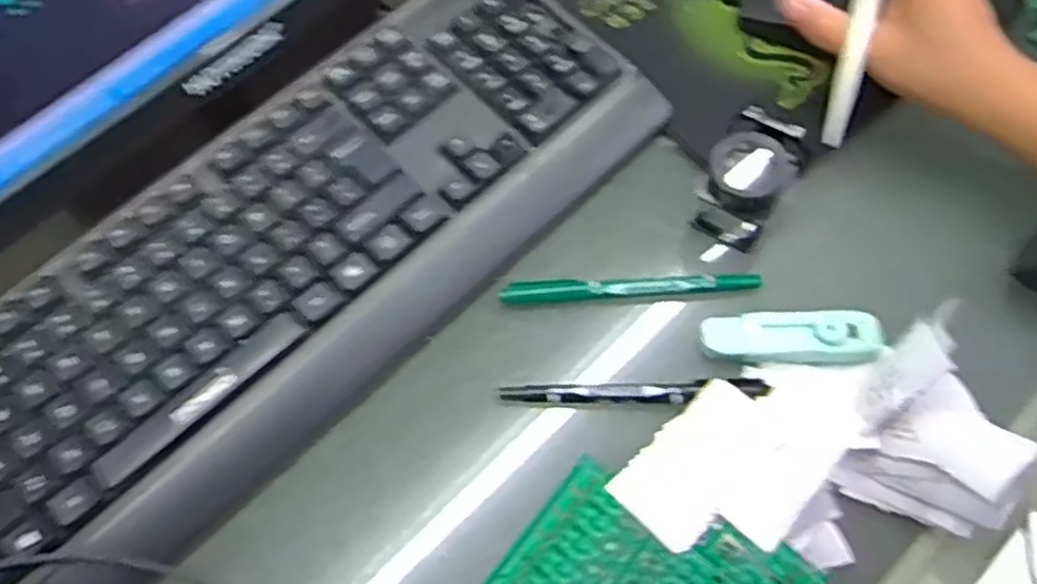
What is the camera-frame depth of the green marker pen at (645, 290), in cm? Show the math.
Edges: (497, 295), (762, 280)
Real size parallel to the image plane ≈ 14.1 cm
Size in the image = √((762 - 497)² + (295 - 280)²) = 265 px
Focal length ≈ 780 px
Depth = focal length × real size / size in the image = 780 × 14.1 / 265 = 41.5 cm
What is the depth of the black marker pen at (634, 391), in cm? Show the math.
Edges: (499, 398), (770, 390)
Real size parallel to the image plane ≈ 13.7 cm
Size in the image = √((770 - 499)² + (398 - 390)²) = 271 px
Depth = focal length × real size / size in the image = 780 × 13.7 / 271 = 39.4 cm
